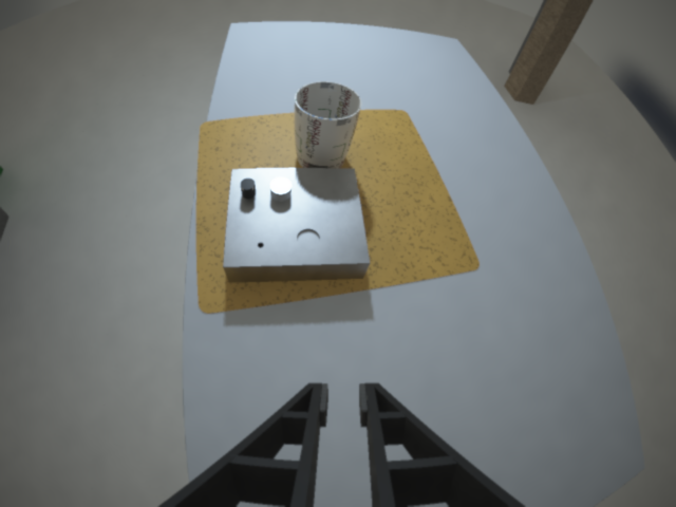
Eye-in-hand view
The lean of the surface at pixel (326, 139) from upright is 2 deg.
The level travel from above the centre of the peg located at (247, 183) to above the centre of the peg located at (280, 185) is 0.043 m.
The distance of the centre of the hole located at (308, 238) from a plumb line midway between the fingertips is 0.209 m.
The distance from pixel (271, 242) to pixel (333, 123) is 0.178 m.
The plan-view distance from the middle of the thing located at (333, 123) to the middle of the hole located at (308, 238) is 0.190 m.
